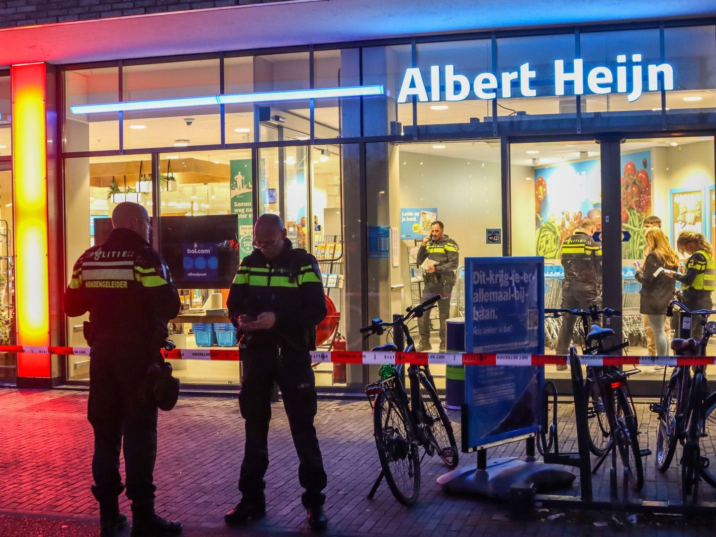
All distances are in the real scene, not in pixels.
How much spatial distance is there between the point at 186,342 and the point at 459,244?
12.8 feet

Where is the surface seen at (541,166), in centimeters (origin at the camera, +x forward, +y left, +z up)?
(996, -216, 121)

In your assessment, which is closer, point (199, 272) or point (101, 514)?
point (101, 514)

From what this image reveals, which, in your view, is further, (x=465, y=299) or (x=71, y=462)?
(x=71, y=462)

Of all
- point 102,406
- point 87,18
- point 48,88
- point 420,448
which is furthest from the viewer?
point 48,88

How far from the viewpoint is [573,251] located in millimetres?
10138

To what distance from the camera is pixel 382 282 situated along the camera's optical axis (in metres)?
10.2

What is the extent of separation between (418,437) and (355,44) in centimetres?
578

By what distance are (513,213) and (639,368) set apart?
2289mm

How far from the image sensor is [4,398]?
34.5 feet

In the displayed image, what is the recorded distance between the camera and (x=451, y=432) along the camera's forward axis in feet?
21.2

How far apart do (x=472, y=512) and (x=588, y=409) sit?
1.53m

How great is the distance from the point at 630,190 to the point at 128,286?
6686mm

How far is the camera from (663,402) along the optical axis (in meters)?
6.38

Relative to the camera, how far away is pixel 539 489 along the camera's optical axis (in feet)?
19.5

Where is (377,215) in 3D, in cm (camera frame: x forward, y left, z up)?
(1018, -24, 65)

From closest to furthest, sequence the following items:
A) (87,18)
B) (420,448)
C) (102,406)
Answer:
(102,406) < (420,448) < (87,18)

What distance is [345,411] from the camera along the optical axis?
9.38 m

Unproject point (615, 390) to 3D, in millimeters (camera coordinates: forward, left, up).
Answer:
(5986, -1825, -862)

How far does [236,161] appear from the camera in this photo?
418 inches

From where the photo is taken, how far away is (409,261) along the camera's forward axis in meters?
10.4

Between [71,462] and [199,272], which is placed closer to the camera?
[71,462]

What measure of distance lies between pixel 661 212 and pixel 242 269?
242 inches
